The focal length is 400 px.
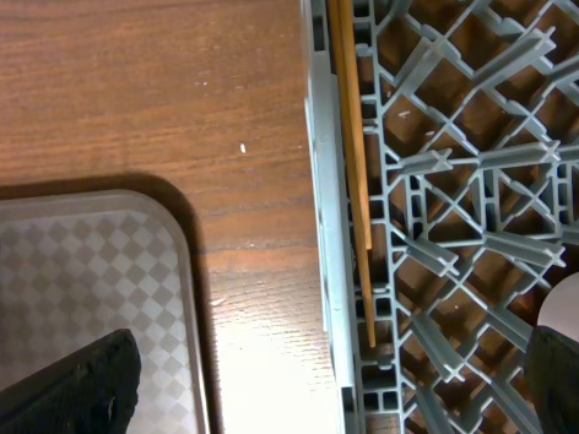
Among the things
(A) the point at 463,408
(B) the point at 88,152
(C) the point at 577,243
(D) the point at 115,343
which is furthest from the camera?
(B) the point at 88,152

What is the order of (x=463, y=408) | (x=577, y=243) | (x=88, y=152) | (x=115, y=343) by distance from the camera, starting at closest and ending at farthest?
(x=115, y=343), (x=577, y=243), (x=463, y=408), (x=88, y=152)

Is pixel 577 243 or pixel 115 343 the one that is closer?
pixel 115 343

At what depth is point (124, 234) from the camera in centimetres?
29.7

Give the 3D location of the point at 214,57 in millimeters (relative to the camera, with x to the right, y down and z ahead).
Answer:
(-53, -114, 287)

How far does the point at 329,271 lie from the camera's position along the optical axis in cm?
18.7

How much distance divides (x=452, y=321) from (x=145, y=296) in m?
0.222

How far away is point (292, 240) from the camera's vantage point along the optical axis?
11.41 inches

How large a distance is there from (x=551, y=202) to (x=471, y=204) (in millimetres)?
52

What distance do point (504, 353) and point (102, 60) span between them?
0.355 meters

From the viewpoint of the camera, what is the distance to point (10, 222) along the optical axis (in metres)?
0.303

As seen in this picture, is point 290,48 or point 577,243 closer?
point 577,243

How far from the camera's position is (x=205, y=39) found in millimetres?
287

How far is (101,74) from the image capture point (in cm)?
29.5

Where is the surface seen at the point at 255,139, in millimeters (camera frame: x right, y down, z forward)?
(-23, -56, 288)

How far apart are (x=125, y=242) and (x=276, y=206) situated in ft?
0.367

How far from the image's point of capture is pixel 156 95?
292 millimetres

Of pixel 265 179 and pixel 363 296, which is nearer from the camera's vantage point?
pixel 363 296

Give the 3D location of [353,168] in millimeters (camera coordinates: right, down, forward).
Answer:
(41, -30, 248)

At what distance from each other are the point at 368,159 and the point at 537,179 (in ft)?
0.376

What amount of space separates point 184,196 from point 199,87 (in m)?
0.079

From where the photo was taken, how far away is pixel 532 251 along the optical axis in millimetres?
196

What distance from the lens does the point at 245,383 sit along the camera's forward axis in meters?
0.300
